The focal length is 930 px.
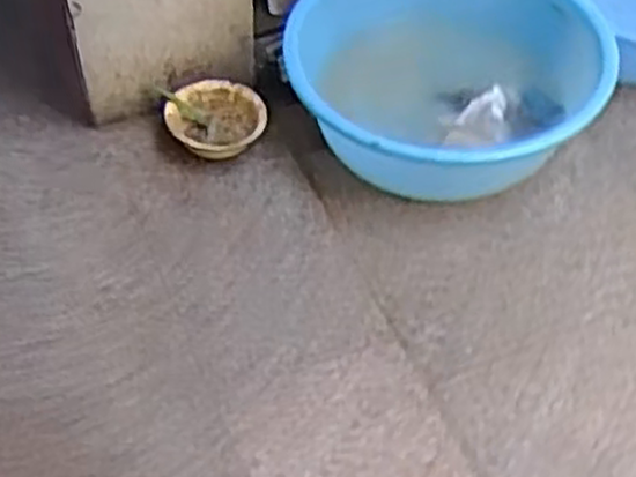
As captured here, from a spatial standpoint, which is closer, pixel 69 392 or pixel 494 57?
pixel 69 392

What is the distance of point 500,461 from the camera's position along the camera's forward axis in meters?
1.32

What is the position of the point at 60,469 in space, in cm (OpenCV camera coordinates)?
(-35.6, 32.0, 127.8)

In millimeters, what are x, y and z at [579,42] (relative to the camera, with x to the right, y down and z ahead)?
(456, -343, 1639)

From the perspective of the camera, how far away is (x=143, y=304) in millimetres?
1432

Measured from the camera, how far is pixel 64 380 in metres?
1.35

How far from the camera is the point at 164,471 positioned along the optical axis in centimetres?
127.4

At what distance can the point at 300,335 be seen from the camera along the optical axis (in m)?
1.43

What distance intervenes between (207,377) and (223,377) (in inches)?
0.94

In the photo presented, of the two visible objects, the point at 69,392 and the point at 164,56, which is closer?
the point at 69,392

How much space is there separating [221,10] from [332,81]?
290 mm

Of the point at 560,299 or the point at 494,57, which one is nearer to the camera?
the point at 560,299

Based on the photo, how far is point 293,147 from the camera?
5.472 feet

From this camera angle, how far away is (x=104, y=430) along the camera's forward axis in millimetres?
1310

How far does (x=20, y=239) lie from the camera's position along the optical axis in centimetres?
149.5

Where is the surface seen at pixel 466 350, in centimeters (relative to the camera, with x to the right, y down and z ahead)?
(22.6, 17.1, 143.6)

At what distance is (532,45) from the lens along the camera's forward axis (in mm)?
1660

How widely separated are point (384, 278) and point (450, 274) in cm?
10.9

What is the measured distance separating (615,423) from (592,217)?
0.39 meters

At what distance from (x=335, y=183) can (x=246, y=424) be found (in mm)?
491

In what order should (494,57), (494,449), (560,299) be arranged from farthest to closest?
1. (494,57)
2. (560,299)
3. (494,449)

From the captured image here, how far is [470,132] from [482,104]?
75mm

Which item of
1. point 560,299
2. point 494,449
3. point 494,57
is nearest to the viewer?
point 494,449
